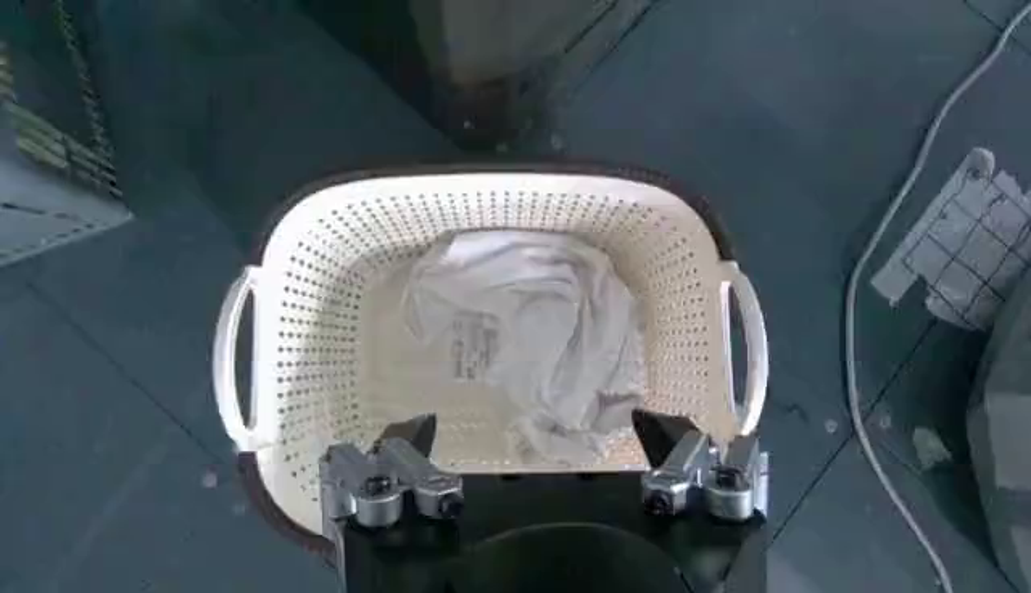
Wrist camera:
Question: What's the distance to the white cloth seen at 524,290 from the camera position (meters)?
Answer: Around 0.520 m.

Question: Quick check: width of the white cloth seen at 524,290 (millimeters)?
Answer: Around 245 mm.

